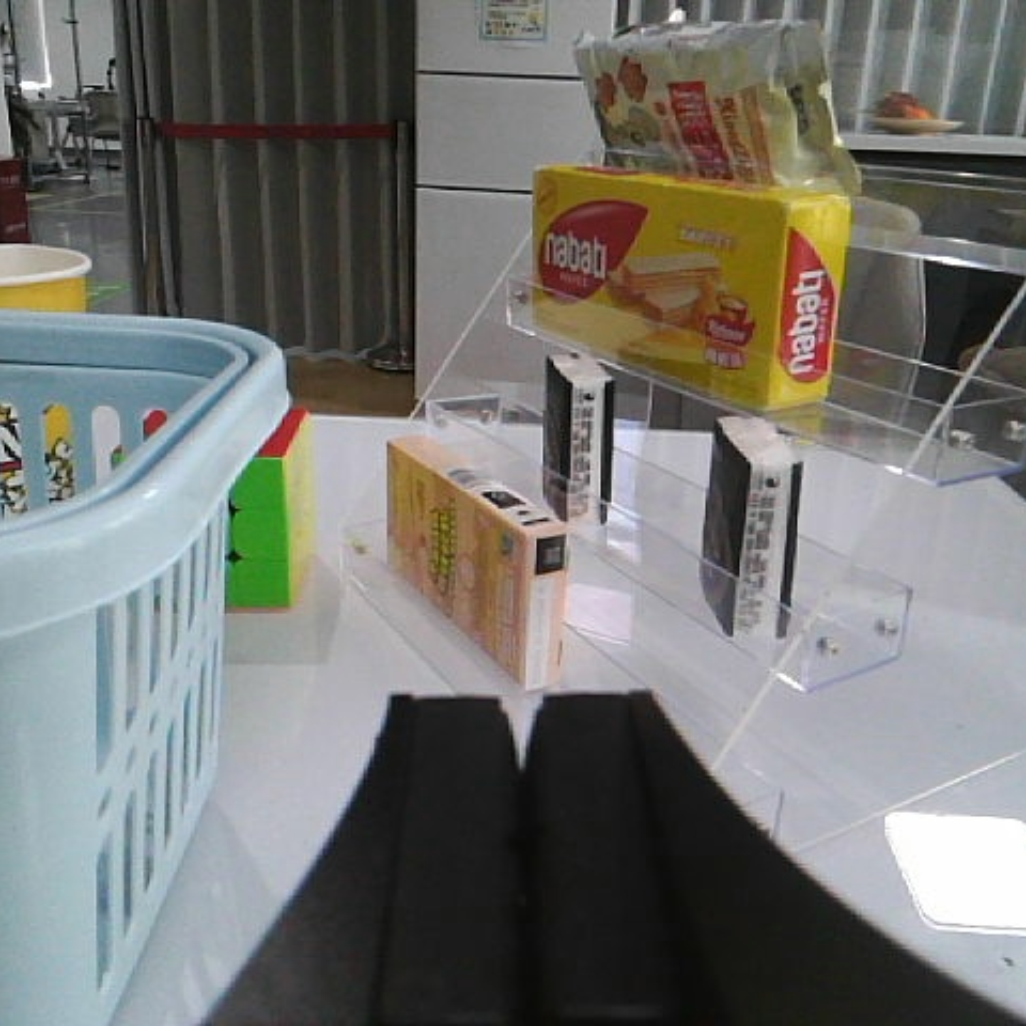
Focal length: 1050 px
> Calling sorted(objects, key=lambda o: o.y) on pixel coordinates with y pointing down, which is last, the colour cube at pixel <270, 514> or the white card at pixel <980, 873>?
The white card
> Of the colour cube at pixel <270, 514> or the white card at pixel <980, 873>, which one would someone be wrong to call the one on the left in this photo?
The white card
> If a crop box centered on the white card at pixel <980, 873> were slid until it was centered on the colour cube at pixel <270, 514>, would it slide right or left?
Left
